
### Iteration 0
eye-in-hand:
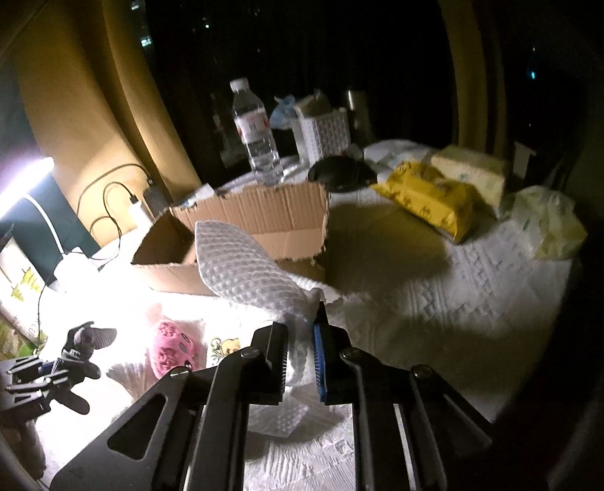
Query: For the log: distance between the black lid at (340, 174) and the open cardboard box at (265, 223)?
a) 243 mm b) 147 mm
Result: b

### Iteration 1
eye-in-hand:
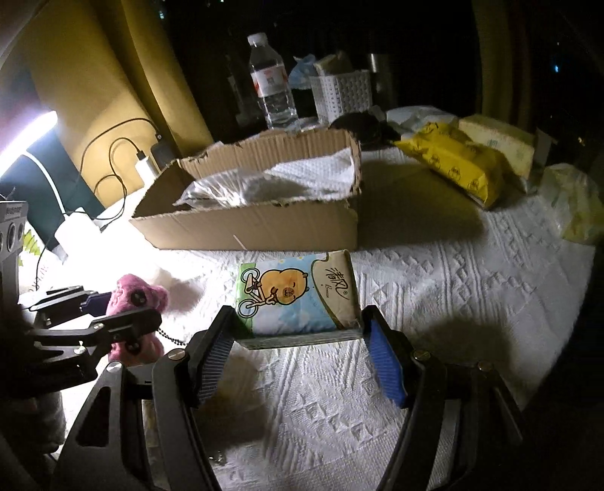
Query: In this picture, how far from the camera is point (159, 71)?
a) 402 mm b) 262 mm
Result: b
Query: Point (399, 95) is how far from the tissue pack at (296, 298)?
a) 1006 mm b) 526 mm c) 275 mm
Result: b
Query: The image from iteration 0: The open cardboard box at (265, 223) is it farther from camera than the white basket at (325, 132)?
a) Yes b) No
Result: b

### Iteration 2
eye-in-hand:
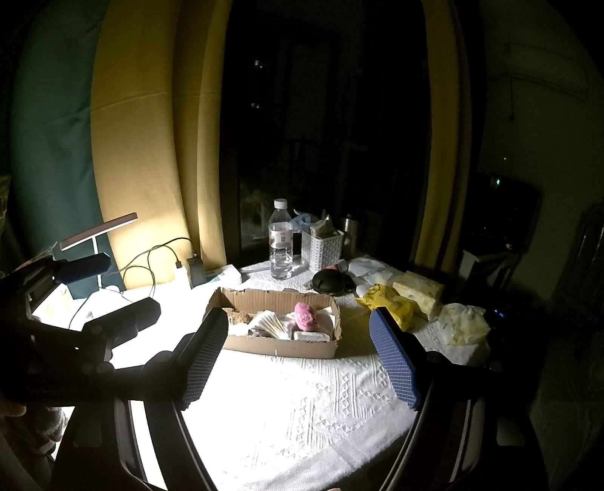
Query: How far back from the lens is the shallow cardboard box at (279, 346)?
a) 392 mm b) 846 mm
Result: a
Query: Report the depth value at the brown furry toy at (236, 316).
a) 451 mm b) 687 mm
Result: a
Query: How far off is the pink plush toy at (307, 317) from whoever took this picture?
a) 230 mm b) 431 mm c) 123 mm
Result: b
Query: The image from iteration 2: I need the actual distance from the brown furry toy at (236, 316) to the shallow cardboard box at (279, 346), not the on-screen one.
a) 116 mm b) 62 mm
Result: a
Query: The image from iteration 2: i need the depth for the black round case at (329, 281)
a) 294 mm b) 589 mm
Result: b
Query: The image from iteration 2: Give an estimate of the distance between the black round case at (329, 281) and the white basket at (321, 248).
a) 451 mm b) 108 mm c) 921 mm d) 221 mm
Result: b
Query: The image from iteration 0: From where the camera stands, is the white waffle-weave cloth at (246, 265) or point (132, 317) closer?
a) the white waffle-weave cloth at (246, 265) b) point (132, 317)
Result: a
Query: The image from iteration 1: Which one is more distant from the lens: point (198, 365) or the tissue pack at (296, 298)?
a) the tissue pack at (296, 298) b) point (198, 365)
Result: a
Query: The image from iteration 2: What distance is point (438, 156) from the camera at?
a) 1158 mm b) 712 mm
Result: b
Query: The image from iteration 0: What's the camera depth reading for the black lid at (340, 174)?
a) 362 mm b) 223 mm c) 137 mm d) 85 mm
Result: a
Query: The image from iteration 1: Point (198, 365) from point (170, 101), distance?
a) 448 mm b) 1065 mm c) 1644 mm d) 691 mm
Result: a
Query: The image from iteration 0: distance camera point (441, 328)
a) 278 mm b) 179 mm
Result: b
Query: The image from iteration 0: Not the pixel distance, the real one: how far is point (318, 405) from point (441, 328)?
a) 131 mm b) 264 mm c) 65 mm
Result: a
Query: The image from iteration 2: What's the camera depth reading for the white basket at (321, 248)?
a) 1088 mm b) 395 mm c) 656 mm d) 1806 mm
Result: c
